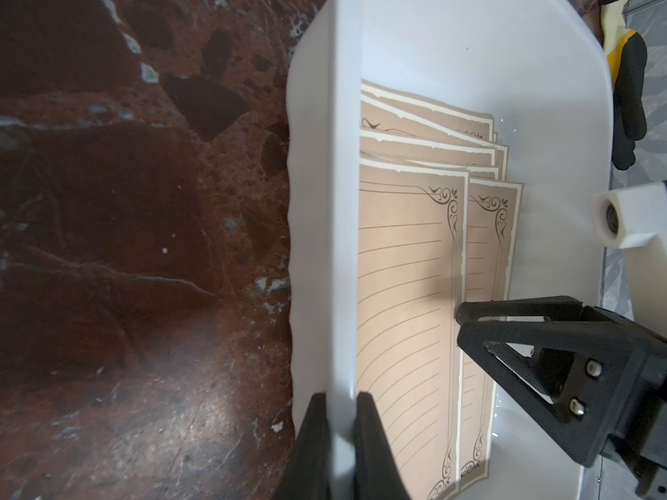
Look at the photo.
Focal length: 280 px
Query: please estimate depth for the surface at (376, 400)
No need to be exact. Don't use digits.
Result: Seventeen centimetres
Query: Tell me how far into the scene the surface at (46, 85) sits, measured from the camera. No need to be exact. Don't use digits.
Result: Nine centimetres
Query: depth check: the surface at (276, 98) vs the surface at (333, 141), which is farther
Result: The surface at (276, 98)
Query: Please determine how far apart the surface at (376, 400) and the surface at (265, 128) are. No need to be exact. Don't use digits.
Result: Sixteen centimetres
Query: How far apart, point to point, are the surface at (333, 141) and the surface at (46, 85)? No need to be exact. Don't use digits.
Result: Ten centimetres
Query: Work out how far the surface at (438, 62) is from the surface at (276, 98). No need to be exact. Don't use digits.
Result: Ten centimetres
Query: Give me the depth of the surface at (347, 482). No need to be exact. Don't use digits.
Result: Eight centimetres
